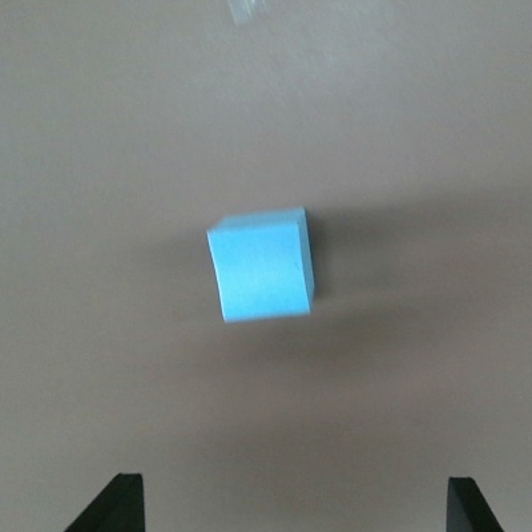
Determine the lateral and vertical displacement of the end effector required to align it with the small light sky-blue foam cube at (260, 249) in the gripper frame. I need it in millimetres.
34 millimetres left and 74 millimetres up
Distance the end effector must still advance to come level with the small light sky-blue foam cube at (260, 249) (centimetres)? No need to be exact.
around 17 centimetres
